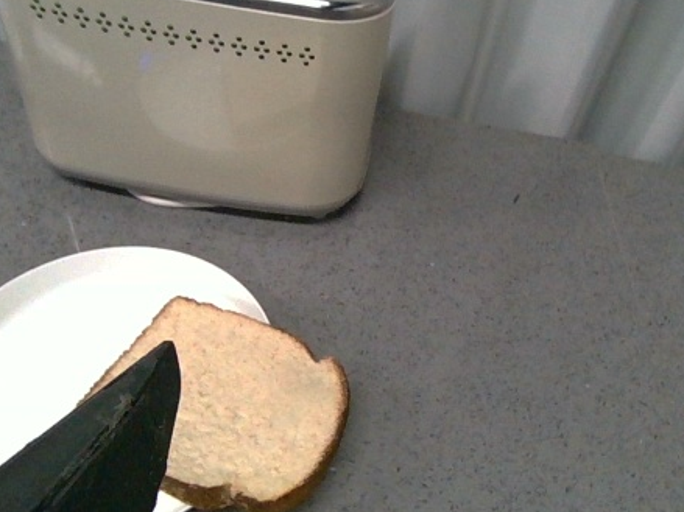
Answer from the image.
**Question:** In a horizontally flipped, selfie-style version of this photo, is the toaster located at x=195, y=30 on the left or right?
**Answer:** right

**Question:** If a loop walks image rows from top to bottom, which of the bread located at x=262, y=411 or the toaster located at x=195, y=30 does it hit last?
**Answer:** the bread

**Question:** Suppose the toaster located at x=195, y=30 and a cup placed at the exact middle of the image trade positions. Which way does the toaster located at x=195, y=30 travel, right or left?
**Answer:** right

